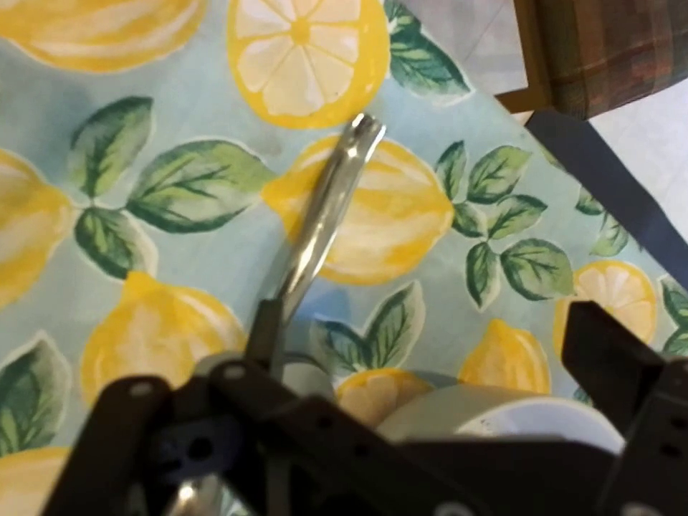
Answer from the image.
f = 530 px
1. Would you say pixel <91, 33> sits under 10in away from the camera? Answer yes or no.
yes
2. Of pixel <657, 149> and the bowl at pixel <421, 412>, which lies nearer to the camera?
the bowl at pixel <421, 412>
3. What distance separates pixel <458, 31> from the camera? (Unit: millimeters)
about 1104mm
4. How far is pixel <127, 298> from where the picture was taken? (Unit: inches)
about 8.1in
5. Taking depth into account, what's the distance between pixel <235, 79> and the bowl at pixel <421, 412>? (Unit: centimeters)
about 15.9cm
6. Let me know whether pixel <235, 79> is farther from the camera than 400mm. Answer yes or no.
no
